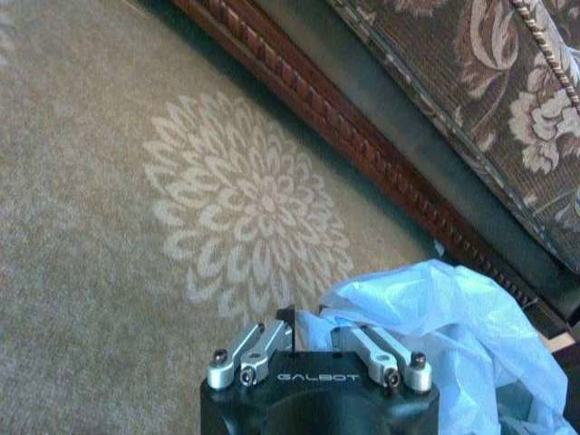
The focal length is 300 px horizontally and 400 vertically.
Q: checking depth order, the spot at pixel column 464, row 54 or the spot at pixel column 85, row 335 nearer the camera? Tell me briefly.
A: Should be the spot at pixel column 85, row 335.
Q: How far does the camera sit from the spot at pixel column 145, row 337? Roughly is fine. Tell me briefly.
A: Approximately 33 cm.
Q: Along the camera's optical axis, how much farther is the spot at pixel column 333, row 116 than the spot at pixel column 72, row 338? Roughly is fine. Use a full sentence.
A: The spot at pixel column 333, row 116 is farther by 34 cm.
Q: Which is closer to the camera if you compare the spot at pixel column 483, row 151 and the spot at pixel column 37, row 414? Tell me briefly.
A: I'd say the spot at pixel column 37, row 414.
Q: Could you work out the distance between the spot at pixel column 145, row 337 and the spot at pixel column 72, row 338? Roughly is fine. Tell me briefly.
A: I'd say 7 cm.
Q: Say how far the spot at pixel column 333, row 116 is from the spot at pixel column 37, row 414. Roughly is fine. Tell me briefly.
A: Roughly 57 cm.
